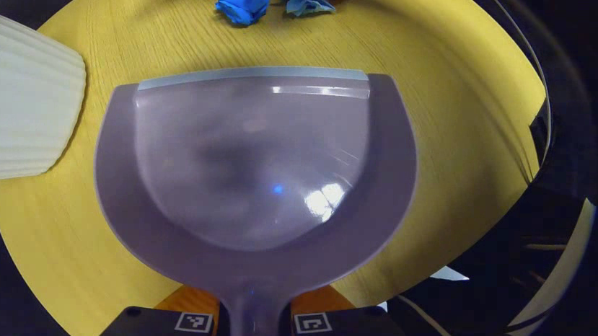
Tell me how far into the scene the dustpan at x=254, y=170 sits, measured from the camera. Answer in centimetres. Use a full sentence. In camera coordinates, the dustpan at x=254, y=170 has a depth of 13 centimeters.
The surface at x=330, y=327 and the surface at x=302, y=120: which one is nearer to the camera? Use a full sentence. Of the surface at x=330, y=327 and the surface at x=302, y=120, the shallower in depth is the surface at x=330, y=327.
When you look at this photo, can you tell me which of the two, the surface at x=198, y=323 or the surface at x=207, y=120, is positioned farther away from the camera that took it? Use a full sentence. For the surface at x=198, y=323 versus the surface at x=207, y=120, the deeper object is the surface at x=207, y=120.
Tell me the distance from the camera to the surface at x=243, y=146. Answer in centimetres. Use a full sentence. The camera depth at the surface at x=243, y=146 is 13 centimeters.
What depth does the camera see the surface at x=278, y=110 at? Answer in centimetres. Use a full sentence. The surface at x=278, y=110 appears at a camera distance of 13 centimeters.
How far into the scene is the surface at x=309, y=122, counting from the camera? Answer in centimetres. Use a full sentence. The surface at x=309, y=122 is at a depth of 14 centimeters.
